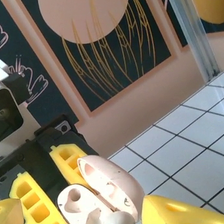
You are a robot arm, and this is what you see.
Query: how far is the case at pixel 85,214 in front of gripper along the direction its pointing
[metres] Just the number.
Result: 0.033
